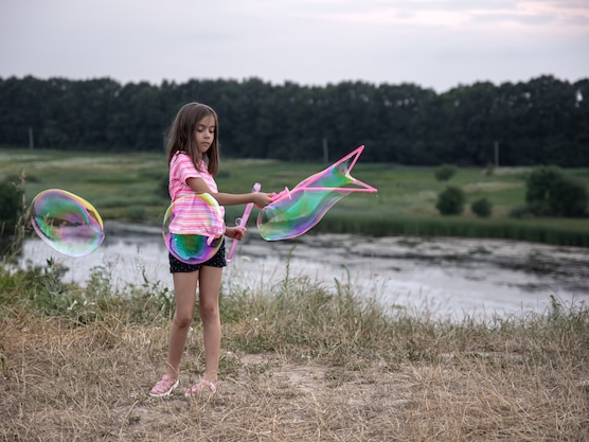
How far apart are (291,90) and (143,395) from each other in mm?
45869

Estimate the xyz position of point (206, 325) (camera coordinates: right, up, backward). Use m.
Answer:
(-0.54, -0.64, -4.47)

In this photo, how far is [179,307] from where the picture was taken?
4305 millimetres

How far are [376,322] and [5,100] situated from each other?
23.2 metres

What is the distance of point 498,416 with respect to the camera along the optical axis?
152 inches

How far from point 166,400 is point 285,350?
127cm

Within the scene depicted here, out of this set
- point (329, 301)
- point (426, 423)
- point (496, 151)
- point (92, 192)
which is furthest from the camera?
point (496, 151)

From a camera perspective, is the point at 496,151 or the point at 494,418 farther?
the point at 496,151

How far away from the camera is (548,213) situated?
111ft

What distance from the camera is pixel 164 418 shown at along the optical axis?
404cm

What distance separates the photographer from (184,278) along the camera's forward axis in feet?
14.1

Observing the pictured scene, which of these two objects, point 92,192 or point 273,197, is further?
point 92,192

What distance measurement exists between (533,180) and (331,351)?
31.4 m

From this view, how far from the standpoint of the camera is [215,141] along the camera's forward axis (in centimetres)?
444

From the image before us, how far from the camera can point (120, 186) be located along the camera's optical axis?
37679 mm

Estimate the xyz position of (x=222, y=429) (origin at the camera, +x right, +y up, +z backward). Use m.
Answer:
(-0.37, -1.09, -3.82)

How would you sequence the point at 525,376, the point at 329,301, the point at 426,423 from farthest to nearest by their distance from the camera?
the point at 329,301 → the point at 525,376 → the point at 426,423

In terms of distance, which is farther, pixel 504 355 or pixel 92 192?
pixel 92 192

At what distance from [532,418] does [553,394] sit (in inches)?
20.7

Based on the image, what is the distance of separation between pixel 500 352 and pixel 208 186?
2731 millimetres

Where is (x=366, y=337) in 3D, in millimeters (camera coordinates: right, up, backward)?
(565, -922, -5784)

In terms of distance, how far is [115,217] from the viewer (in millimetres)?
32036

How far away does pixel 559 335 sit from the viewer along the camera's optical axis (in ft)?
18.8
